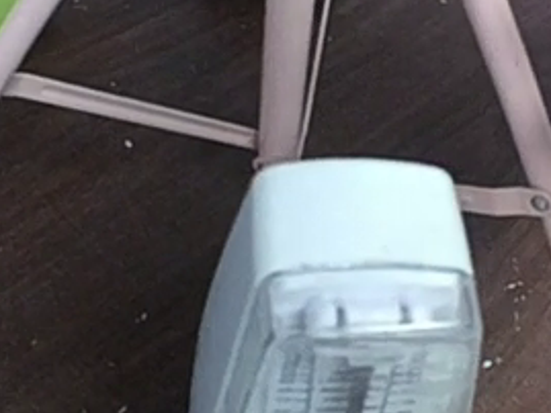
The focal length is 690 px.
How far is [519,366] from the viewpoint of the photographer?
1.032ft

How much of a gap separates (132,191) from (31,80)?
0.407 feet

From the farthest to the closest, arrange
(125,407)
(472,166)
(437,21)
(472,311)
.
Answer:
(437,21), (472,166), (125,407), (472,311)

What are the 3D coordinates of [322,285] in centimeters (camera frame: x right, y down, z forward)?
(0.8, 1.3, 11.1)

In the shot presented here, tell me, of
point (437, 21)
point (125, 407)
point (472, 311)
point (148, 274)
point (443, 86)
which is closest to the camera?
point (472, 311)

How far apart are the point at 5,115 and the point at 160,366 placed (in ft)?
0.639

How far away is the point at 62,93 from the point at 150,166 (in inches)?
4.70

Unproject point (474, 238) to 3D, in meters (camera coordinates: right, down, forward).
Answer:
(0.107, 0.018, 0.362)

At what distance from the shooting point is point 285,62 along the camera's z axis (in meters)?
0.276

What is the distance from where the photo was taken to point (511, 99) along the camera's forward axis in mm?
205

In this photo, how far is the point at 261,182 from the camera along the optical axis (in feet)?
0.411

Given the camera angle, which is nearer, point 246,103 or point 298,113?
point 298,113

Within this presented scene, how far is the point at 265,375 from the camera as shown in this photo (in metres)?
0.115

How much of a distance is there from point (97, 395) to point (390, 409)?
0.679ft

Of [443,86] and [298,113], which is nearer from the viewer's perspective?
[298,113]

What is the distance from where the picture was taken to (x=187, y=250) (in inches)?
13.78

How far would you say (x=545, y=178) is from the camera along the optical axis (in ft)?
0.705

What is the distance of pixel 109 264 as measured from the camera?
1.121ft

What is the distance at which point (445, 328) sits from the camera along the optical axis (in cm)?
11.0

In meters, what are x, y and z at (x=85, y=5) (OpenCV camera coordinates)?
(-0.140, -0.144, 0.473)

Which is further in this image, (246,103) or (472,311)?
(246,103)

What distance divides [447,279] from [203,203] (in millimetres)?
265

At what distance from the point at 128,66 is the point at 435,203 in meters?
0.348
